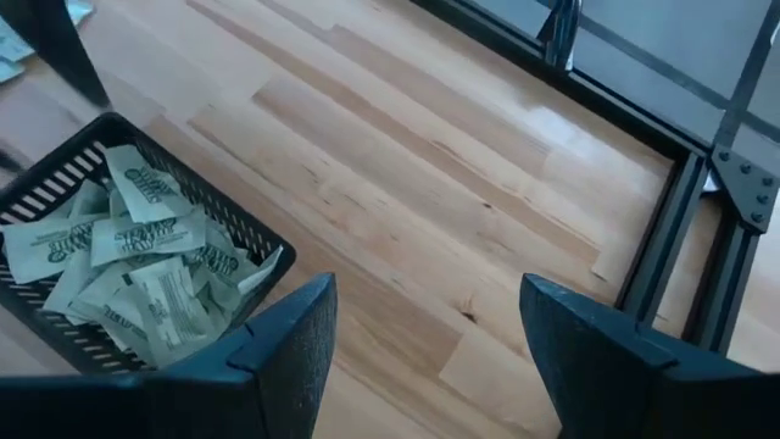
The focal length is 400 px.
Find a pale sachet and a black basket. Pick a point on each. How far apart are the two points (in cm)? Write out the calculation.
Pale sachet: pixel (155, 201), depth ≈ 24.6 cm
Black basket: pixel (39, 190), depth ≈ 23.9 cm
Difference in the image plane ≈ 6.8 cm
Depth difference = 24.6 - 23.9 = 0.7 cm
Total distance = sqrt(difference in the image plane^2 + depth difference^2) = sqrt(6.8^2 + 0.7^2) = 6.8 cm
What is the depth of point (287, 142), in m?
0.315
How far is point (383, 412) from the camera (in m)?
0.255
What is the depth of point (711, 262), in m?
0.319
